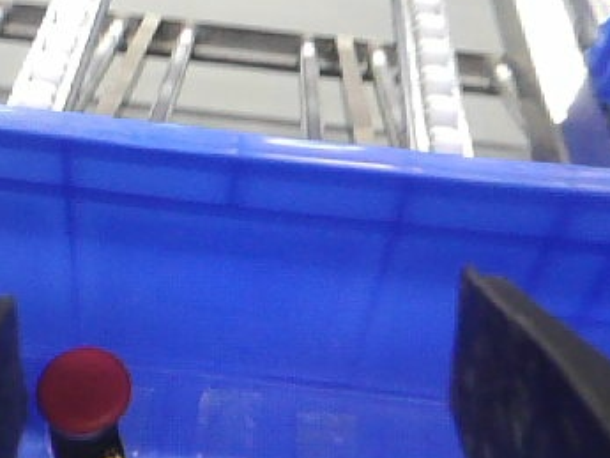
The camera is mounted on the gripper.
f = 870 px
<question>distance from fingertips to the dark red button? Use inches. Just the number.</question>
<answer>10.4</answer>
